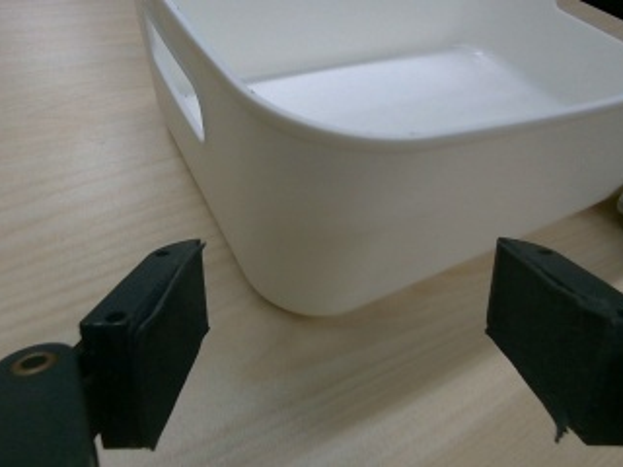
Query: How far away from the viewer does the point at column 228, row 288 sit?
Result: 18 centimetres.
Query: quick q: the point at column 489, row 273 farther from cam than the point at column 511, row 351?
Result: yep
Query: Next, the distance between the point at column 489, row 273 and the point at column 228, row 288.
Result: Roughly 12 centimetres.
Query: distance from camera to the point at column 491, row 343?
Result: I'd say 17 centimetres.
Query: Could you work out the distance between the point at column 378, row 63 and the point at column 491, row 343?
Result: 22 centimetres or so.
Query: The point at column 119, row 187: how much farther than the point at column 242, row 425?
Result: Depth difference is 6 centimetres.
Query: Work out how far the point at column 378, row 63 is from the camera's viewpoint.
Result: Around 31 centimetres.
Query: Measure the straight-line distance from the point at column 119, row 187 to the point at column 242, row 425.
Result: Best guess: 13 centimetres.
